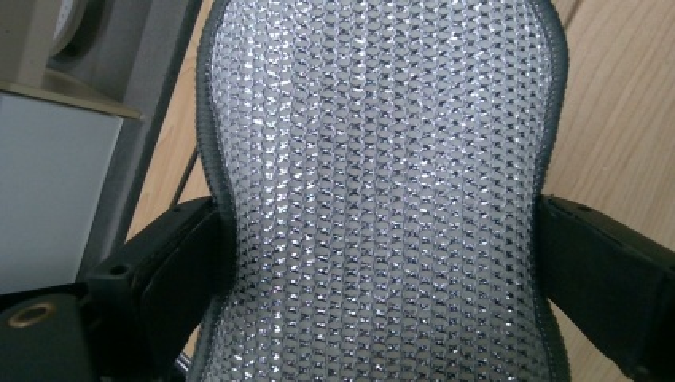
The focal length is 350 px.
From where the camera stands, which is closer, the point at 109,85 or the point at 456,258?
the point at 456,258

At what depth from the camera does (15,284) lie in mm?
1107

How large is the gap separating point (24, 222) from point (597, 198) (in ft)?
4.679

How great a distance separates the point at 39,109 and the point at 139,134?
0.293m

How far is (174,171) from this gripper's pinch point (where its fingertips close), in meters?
0.352

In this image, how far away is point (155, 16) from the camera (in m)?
1.194

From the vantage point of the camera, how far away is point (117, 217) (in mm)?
1294

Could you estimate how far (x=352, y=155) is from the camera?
7.9 cm

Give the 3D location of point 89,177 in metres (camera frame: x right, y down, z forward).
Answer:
(-0.845, -0.047, 1.169)

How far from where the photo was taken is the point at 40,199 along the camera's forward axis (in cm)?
108.0

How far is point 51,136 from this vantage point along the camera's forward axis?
3.416ft

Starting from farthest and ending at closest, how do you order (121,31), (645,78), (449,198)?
(121,31) > (645,78) > (449,198)

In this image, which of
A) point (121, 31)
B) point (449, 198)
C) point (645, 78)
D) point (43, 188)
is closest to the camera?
point (449, 198)

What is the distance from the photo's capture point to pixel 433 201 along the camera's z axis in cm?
8.0

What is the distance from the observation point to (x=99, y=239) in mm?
1271

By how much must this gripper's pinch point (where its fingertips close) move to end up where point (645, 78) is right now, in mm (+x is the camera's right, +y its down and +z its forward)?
(181, -77, 99)

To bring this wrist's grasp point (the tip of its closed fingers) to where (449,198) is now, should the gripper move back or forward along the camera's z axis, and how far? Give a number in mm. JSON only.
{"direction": "back", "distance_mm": 34}

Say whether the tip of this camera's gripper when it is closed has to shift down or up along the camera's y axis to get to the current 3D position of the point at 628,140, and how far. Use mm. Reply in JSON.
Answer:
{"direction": "up", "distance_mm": 39}

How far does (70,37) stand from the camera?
4.397 ft

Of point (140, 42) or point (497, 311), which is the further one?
point (140, 42)

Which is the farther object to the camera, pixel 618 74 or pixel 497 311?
pixel 618 74

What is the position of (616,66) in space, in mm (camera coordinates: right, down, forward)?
(178, -80, 219)

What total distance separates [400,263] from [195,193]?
1.158 ft

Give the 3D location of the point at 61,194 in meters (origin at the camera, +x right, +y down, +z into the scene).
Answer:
(-0.904, 0.012, 1.120)

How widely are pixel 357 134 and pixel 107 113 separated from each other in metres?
1.341

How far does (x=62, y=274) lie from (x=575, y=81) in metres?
1.541

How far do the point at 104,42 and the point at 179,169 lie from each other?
1275mm
